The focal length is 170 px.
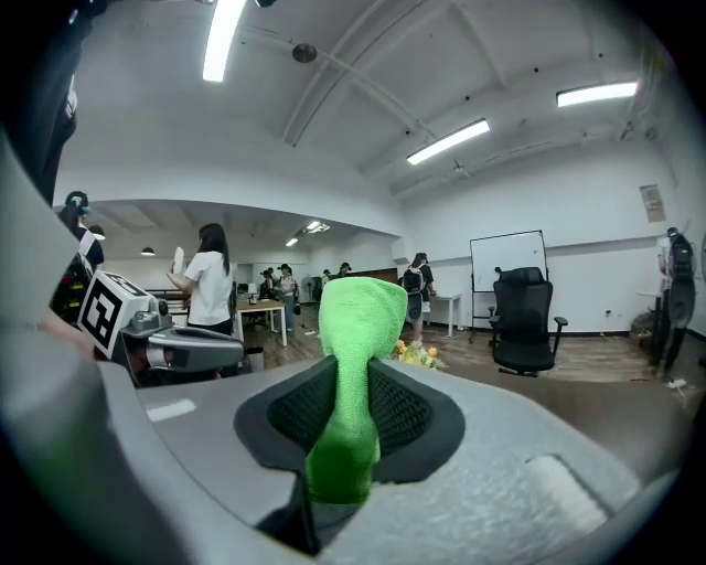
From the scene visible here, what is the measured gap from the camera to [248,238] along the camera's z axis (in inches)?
188.64

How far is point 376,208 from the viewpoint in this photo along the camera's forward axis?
324.9cm

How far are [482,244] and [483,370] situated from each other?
8.789ft

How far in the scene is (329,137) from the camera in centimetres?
219.6

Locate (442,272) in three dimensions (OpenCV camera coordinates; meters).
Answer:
(1.850, -0.086, 3.230)

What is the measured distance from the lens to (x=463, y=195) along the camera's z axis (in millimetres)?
2724

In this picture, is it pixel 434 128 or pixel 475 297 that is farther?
pixel 475 297

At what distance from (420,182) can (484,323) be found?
118.59 inches

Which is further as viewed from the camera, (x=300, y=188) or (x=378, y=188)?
(x=378, y=188)

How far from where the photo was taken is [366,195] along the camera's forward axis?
309.5 centimetres

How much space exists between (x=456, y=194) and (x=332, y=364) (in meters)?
3.81

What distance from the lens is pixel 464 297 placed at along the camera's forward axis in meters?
2.88

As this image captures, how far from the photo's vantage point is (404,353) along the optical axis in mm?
544

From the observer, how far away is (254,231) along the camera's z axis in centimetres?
488.8

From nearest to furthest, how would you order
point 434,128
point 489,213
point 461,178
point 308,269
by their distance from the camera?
point 434,128, point 489,213, point 461,178, point 308,269

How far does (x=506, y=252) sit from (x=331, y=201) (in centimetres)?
293.8

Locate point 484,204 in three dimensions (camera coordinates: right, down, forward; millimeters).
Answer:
(2381, -1302, 2440)

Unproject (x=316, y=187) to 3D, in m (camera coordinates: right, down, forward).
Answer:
(-0.601, -1.412, 2.424)

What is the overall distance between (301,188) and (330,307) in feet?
8.71

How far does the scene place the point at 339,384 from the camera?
0.311ft

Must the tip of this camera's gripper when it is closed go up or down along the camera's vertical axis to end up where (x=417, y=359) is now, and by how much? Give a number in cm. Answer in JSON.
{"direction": "down", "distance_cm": 22.9}

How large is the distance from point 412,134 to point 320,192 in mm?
1698

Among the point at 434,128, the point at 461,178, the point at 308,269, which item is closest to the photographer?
the point at 434,128

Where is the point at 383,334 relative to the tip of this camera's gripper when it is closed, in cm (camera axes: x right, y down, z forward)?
(2.8, -1.1, 0.7)

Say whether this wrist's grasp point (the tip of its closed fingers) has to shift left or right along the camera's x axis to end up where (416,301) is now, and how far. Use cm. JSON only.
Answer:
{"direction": "right", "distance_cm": 92.7}

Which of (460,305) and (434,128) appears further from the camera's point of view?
(460,305)

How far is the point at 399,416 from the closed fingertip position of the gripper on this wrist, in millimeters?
53
